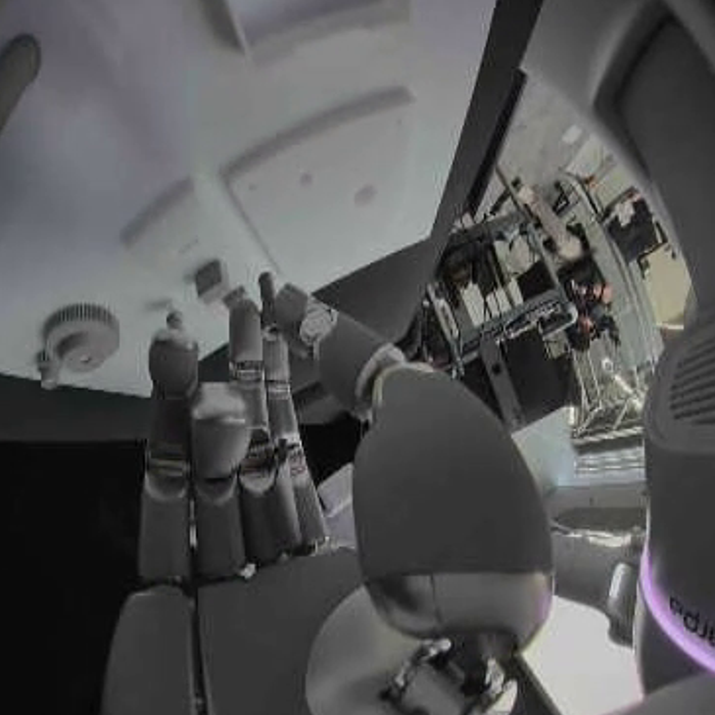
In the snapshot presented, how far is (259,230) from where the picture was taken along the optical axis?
16.9 centimetres

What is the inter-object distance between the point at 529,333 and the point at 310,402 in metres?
1.02

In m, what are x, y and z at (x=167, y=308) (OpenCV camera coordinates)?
(-0.153, -0.036, 0.181)

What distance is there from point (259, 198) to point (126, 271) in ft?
0.31

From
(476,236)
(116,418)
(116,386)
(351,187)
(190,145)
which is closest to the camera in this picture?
(190,145)

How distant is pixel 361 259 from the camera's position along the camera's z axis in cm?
27.2

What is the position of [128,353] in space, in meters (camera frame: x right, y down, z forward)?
(-0.216, -0.010, 0.192)

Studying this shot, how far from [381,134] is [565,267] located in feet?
8.64

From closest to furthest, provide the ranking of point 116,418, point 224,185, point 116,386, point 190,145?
point 190,145, point 224,185, point 116,386, point 116,418

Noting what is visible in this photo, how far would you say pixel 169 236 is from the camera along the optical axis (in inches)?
5.17

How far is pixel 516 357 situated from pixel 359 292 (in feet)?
3.34

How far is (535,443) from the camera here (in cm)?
257.2

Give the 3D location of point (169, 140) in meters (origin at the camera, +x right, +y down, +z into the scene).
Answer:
(-0.084, -0.085, 0.090)

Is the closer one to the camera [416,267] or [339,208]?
[339,208]

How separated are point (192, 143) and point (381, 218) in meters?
0.16

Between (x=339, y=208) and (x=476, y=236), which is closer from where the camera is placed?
(x=339, y=208)

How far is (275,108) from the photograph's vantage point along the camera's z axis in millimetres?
107

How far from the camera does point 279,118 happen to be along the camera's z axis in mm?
113

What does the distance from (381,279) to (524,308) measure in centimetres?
98.4

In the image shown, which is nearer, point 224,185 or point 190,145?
point 190,145

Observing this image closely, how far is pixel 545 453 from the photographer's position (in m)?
2.55

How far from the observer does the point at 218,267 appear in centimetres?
16.4

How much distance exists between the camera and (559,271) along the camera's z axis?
6.558ft
